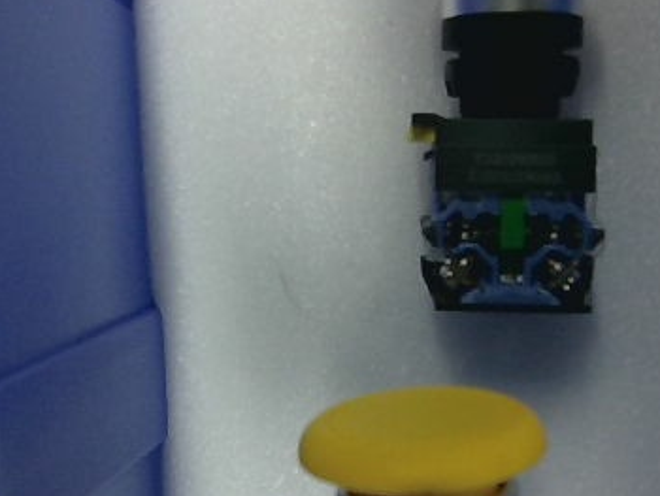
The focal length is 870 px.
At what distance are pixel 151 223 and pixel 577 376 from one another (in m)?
0.11

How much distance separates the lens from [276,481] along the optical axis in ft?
0.71

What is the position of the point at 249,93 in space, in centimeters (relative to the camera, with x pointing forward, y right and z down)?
(20.9, -1.9, -3.7)

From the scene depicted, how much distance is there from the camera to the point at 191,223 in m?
0.21

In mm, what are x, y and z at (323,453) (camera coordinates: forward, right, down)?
(144, -1, 34)

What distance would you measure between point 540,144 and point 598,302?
0.05 meters

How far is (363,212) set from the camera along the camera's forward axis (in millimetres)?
209

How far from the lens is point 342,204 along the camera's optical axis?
0.21 m

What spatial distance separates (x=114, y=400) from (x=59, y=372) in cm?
2.6

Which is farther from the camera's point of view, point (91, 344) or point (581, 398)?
point (581, 398)

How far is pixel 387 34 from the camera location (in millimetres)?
205

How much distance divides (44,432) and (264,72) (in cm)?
9.8

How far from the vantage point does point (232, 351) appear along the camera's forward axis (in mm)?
215

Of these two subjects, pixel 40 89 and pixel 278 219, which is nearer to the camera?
pixel 40 89

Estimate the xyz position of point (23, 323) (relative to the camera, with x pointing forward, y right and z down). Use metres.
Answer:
(0.152, -0.052, 0.013)

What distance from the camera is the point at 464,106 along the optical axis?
18.2cm

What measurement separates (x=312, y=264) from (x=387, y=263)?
1.8cm

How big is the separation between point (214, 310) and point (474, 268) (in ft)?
0.23

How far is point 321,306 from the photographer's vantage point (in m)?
0.21

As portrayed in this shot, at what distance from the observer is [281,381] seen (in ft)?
0.70

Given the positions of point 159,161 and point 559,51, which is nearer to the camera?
point 559,51
